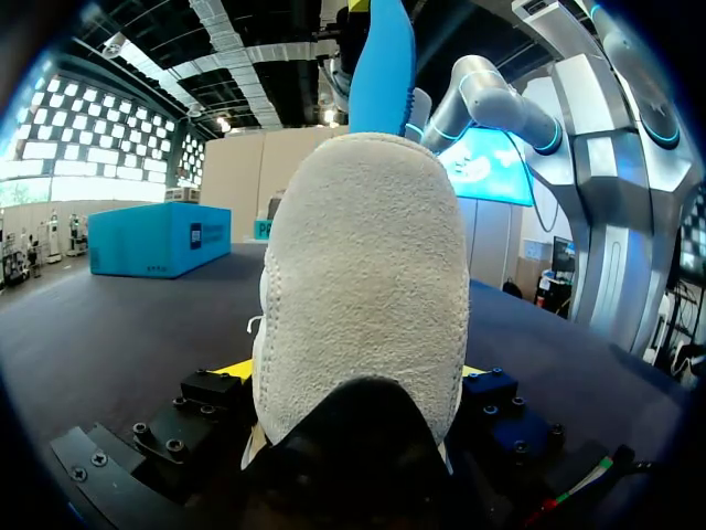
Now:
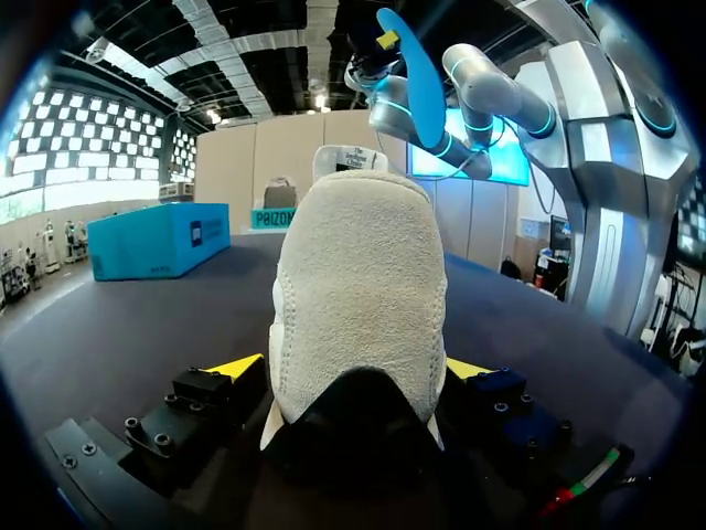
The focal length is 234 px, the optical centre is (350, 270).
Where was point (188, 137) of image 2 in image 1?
[197, 143]
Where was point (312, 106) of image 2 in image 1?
[321, 121]
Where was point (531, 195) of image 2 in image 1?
[534, 216]
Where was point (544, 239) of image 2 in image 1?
[546, 260]
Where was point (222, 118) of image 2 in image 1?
[231, 127]
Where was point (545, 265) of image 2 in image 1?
[547, 287]
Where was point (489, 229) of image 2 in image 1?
[491, 249]
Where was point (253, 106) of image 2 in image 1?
[262, 117]
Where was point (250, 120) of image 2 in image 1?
[259, 131]
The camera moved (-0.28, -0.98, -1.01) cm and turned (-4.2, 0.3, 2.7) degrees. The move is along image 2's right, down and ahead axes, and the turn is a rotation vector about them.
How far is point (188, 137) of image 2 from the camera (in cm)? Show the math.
Match in image 1: (197, 143)
Lens distortion: too large to triangulate
Depth by eye ~ 484.6 cm
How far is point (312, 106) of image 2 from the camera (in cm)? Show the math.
Match in image 1: (321, 121)
Lens distortion: too large to triangulate
Depth by eye ~ 522.9 cm
